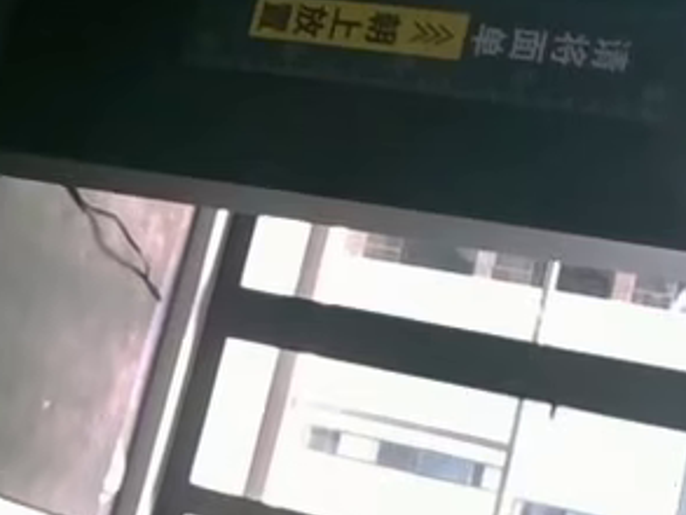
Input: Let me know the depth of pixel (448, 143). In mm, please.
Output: 411 millimetres.
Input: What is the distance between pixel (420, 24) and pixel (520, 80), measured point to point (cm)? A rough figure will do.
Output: 5 centimetres.
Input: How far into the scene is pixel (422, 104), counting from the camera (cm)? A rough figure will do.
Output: 42 centimetres.
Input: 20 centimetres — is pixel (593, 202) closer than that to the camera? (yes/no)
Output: No.
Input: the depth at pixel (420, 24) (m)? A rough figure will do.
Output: 0.43 metres.
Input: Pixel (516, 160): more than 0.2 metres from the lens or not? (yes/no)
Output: Yes.
